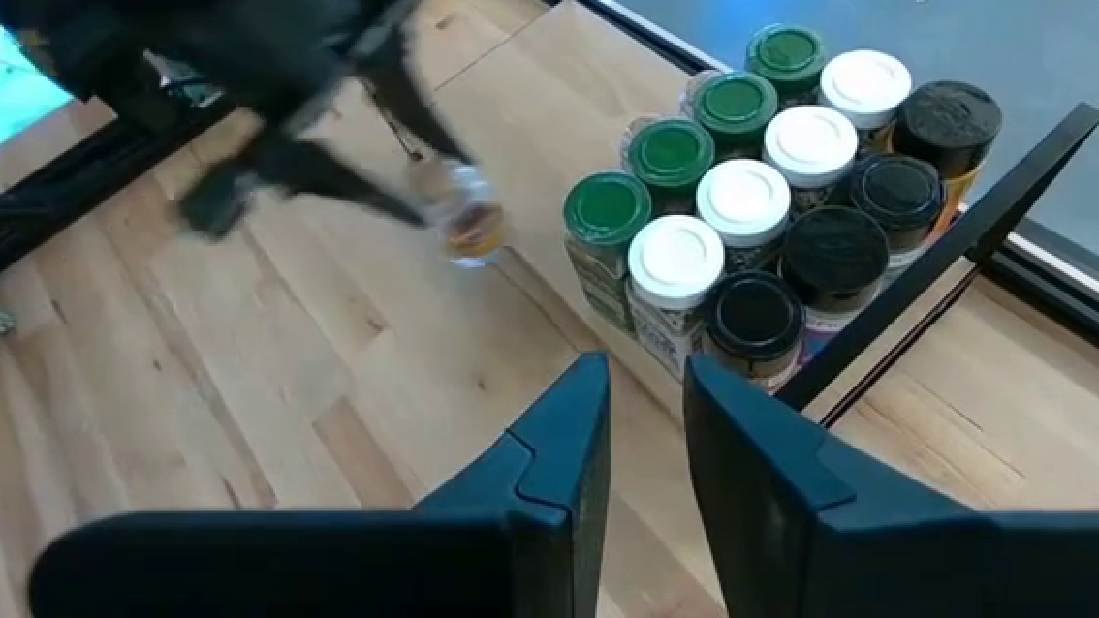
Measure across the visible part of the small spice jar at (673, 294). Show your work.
Real span ≈ 3.5 cm
Edges: (630, 282), (702, 303)
Span in pixels = sqrt((702 - 630)^2 + (303 - 282)^2) = 75 px
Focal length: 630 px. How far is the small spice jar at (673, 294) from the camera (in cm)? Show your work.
Distance = focal length * real span / span in pixels = 630 * 3.5 / 75 = 29.4 cm
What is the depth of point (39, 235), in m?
0.60
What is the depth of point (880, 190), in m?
0.29
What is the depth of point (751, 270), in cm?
30.4
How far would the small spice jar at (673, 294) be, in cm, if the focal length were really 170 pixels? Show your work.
Distance = focal length * real span / span in pixels = 170 * 3.5 / 75 = 7.9 cm
